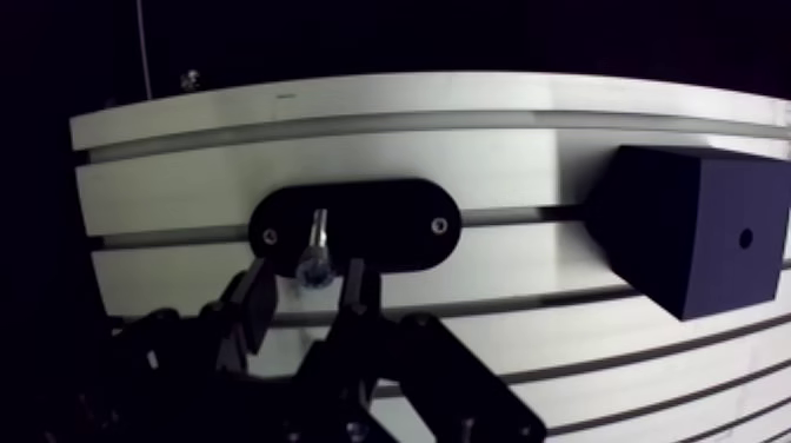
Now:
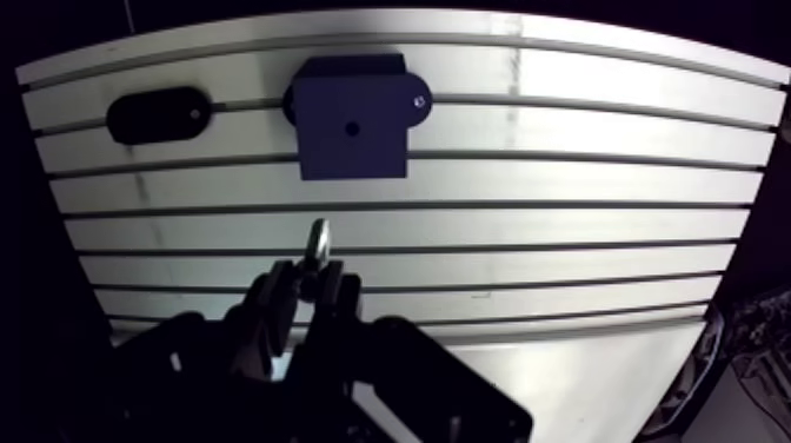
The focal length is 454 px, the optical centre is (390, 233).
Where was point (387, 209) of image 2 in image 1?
[667, 355]
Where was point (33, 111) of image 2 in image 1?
[92, 201]
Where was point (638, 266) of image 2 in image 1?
out of view
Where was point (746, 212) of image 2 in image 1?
out of view
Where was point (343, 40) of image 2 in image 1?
[648, 125]
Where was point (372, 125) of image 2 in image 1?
[760, 231]
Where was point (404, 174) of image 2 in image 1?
[771, 296]
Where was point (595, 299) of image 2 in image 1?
out of view
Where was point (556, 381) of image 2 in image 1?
out of view
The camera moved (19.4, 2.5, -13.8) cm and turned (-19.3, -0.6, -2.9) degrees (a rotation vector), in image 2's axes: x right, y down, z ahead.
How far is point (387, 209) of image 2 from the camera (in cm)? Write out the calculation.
Same point in image 1: (667, 355)
Lens distortion: too large to triangulate
Estimated depth ≈ 41.1 cm
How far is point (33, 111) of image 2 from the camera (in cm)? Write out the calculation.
Same point in image 1: (92, 201)
Lens distortion: too large to triangulate
Estimated depth ≈ 33.5 cm
